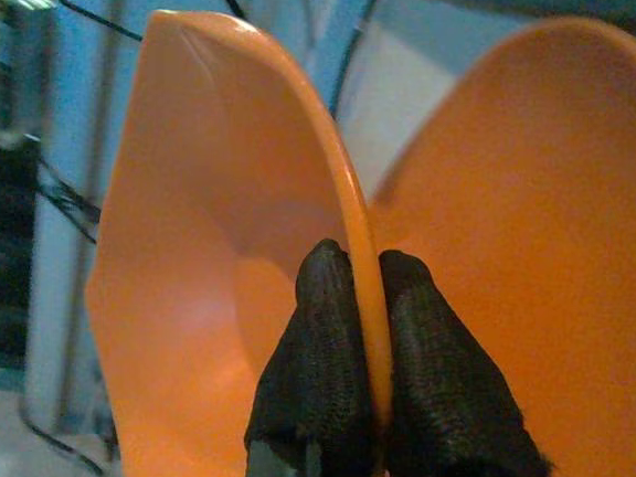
(1) How far away from the viewer does the point at column 445, row 339 sit?
Solution: ~6.3cm.
(2) Would you say the point at column 208, row 394 lies more than 16cm from where the camera is?
Solution: Yes.
(3) How much is the distance from the point at column 445, row 339 to the point at column 208, row 394?
Solution: ~16.9cm.
(4) Work out how far the point at column 310, row 290 is from the camera's viewpoint.
Solution: ~7.4cm.
(5) How far away from the viewer does the point at column 425, row 198 sit?
Solution: ~20.1cm.
(6) How far does the point at column 409, row 187 lie from the point of view of this shot?
Solution: ~20.9cm.
(7) Quick one: depth of the point at column 141, row 191?
Solution: ~20.3cm.
